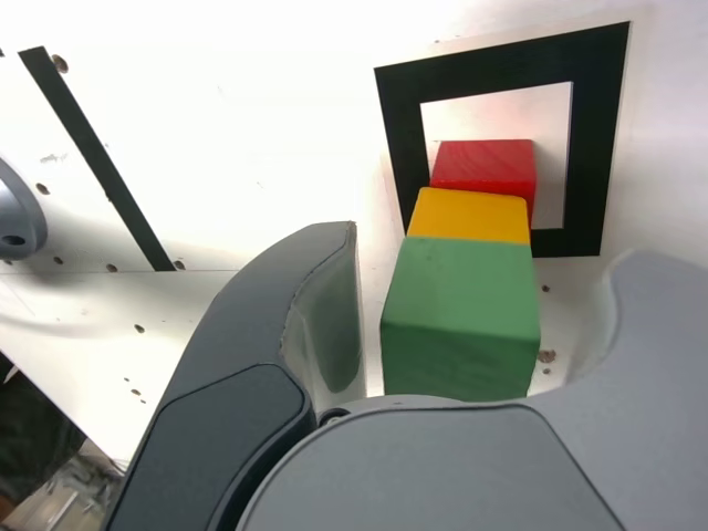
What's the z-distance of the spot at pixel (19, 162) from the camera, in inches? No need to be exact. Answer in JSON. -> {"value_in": 11}
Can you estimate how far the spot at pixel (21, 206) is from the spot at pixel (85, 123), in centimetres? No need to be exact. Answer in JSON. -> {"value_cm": 10}
